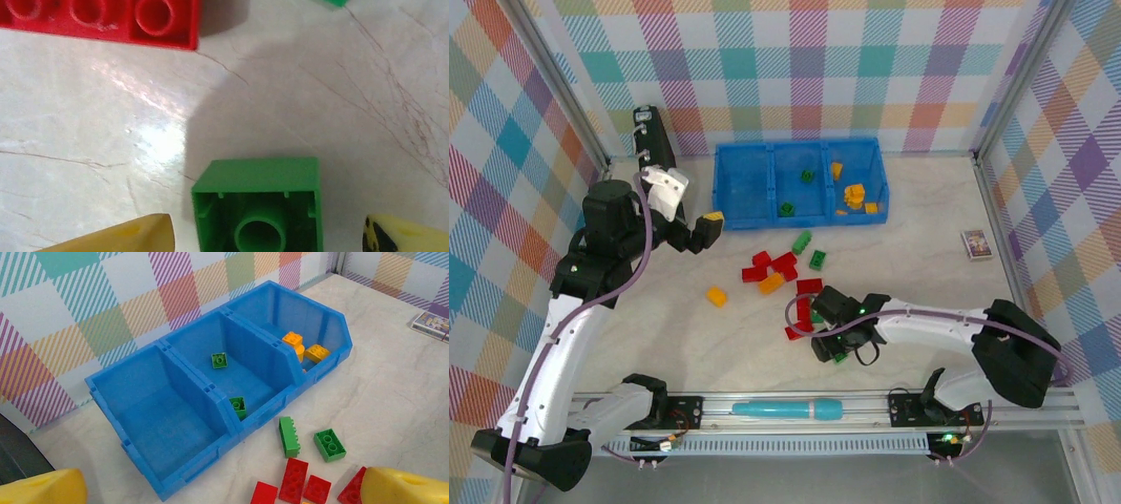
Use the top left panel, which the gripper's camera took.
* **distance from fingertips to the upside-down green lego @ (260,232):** 0.4 cm.
